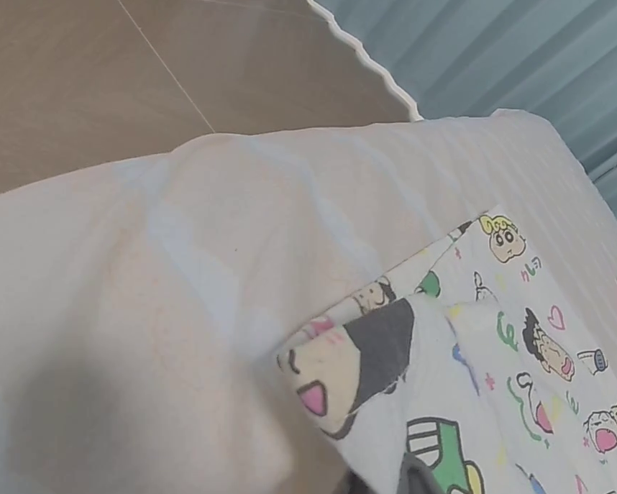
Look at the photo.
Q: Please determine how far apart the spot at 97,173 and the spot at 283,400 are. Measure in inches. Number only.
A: 4.3
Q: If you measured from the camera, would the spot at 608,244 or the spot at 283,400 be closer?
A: spot at 283,400
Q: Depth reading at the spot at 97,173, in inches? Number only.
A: 5.5
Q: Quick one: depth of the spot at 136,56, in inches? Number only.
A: 31.7
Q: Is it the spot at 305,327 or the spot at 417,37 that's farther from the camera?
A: spot at 417,37
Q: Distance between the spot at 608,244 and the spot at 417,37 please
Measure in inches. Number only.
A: 48.3
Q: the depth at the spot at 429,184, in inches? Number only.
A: 10.3
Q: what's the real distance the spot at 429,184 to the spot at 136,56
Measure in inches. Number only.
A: 32.9
